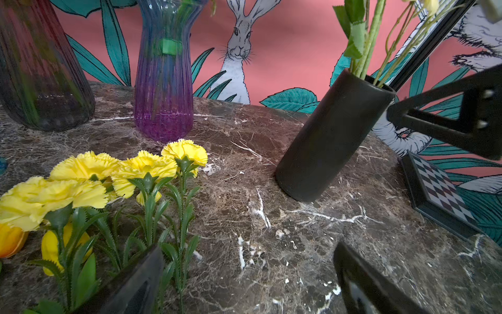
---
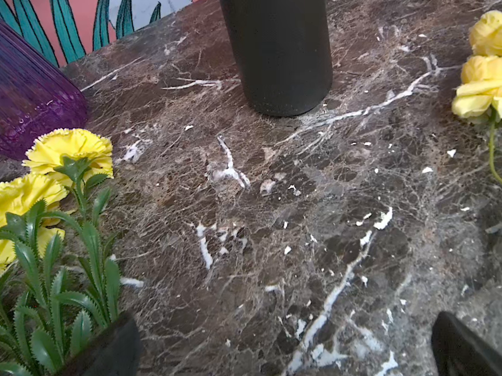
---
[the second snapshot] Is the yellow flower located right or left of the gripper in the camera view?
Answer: left
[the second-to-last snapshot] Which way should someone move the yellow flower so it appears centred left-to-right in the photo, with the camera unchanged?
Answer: right
